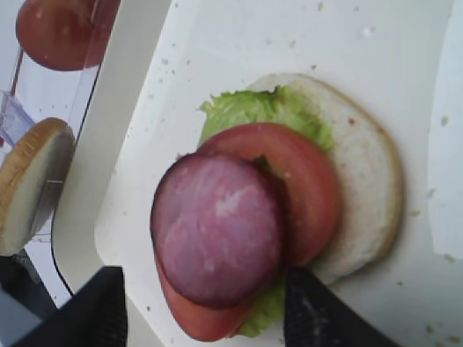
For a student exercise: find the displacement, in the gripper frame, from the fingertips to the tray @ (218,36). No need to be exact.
For the tool tip to get to the tray, move it 0 inches right, 2 inches up and 5 inches forward.
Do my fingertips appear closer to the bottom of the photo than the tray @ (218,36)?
Yes.
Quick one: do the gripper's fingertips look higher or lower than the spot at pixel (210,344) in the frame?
In the frame, the gripper's fingertips appear higher than the spot at pixel (210,344).
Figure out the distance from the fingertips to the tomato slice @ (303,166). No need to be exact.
The distance separating the tomato slice @ (303,166) from the fingertips is 2 inches.
